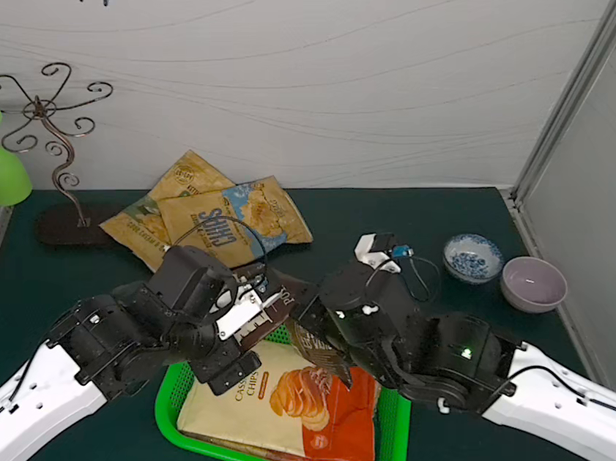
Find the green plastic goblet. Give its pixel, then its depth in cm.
(11, 184), 97.7 cm
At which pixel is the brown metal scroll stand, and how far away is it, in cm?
(64, 228), 115.0 cm
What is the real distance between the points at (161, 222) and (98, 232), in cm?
13.3
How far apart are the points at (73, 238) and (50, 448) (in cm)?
73.0
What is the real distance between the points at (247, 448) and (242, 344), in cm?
21.6
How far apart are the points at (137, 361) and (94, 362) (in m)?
0.036
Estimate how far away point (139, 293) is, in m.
0.524
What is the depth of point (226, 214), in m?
1.189
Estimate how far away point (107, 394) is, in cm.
45.3
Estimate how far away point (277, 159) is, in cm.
123.1
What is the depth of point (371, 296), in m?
0.464
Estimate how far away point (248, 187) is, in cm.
122.2
